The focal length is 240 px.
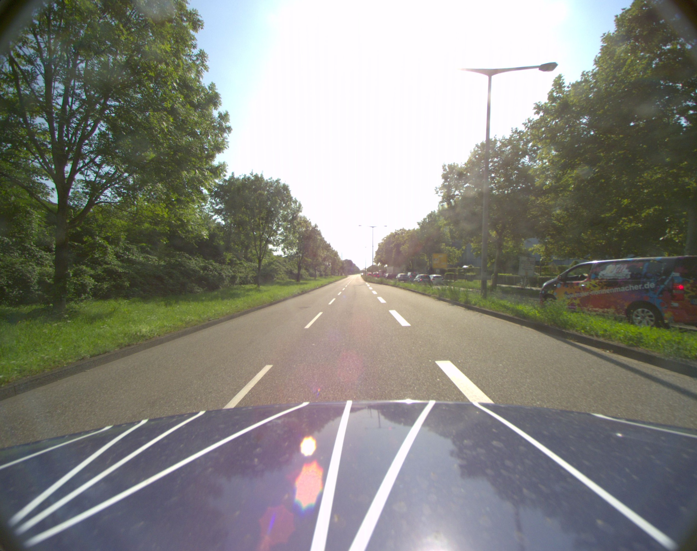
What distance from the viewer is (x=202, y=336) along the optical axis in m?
7.02

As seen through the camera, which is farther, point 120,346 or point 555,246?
point 555,246

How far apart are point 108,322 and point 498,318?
1208 cm

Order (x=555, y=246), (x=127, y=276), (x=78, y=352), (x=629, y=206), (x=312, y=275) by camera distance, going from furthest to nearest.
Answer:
1. (x=312, y=275)
2. (x=555, y=246)
3. (x=629, y=206)
4. (x=127, y=276)
5. (x=78, y=352)

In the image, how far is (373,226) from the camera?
44.5 metres

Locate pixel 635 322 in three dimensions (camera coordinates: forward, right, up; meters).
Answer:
(6.34, 7.40, -1.16)

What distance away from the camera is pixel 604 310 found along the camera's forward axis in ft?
23.3

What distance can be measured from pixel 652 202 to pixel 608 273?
7423 mm

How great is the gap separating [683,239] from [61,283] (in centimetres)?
2697

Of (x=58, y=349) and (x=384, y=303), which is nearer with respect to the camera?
(x=58, y=349)

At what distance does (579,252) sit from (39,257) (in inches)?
1606

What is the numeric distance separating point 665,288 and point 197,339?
1177cm

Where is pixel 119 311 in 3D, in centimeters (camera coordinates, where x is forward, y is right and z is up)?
(870, -820, -116)

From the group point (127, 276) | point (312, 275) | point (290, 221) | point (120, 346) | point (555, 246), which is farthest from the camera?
point (312, 275)

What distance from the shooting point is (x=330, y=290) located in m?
24.7

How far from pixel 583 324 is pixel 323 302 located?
11.6 m

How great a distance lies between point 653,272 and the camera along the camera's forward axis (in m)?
6.10

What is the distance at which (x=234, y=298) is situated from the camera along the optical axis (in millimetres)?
13779

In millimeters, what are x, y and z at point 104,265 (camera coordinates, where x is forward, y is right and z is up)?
(12371, -12401, 632)

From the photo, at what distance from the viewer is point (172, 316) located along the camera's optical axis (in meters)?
9.20

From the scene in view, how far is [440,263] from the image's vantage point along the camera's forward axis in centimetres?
4392

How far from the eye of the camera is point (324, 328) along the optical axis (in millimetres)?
7589

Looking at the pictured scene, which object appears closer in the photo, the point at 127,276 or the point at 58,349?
the point at 58,349
